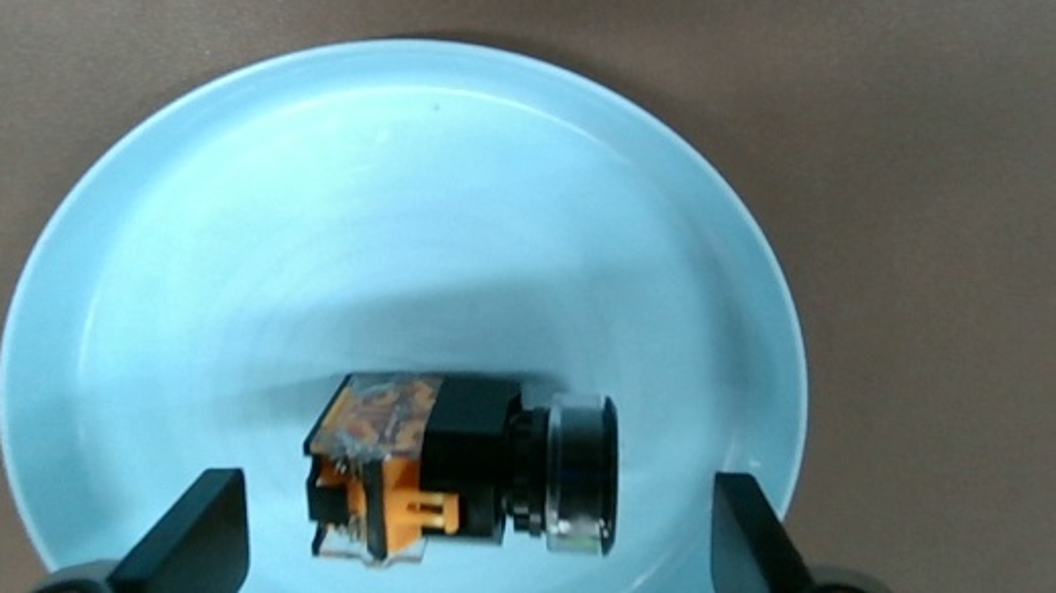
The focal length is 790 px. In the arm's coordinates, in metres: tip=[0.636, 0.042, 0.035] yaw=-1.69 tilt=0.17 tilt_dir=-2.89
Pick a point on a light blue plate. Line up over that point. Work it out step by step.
Light blue plate: pixel (380, 208)
Spot straight below the gripper: (478, 512)
Gap right in the picture: about -0.020 m
Gap up in the picture: about 0.058 m
Picture right, in the arm's axes = (cos(yaw), sin(yaw)) = (cos(-1.69), sin(-1.69)) = (-0.119, -0.993)
Picture up, in the arm's axes = (-sin(yaw), cos(yaw)) = (0.993, -0.119)
Move = gap right * picture right + gap up * picture up = -0.020 * (-0.119, -0.993) + 0.058 * (0.993, -0.119) = (0.060, 0.013) m
Goal = tip + move = (0.636, 0.042) + (0.060, 0.013) = (0.696, 0.055) m
Distance to move = sqrt(0.060^2 + 0.013^2) = 0.061 m
Lined up to begin with (within 0.02 m)? 0.061 >= 0.02, so no
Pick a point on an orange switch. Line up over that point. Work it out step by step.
Orange switch: pixel (463, 463)
Spot straight below the gripper: (478, 512)
Gap right in the picture: about -0.002 m
Gap up in the picture: about 0.010 m
Picture right, in the arm's axes = (cos(yaw), sin(yaw)) = (cos(-1.69), sin(-1.69)) = (-0.119, -0.993)
Picture up, in the arm's axes = (-sin(yaw), cos(yaw)) = (0.993, -0.119)
Move = gap right * picture right + gap up * picture up = -0.002 * (-0.119, -0.993) + 0.010 * (0.993, -0.119) = (0.010, 0.001) m
Goal = tip + move = (0.636, 0.042) + (0.010, 0.001) = (0.646, 0.043) m
Distance to move = sqrt(0.010^2 + 0.001^2) = 0.010 m
Lined up to begin with (within 0.02 m)? 0.010 < 0.02, so yes
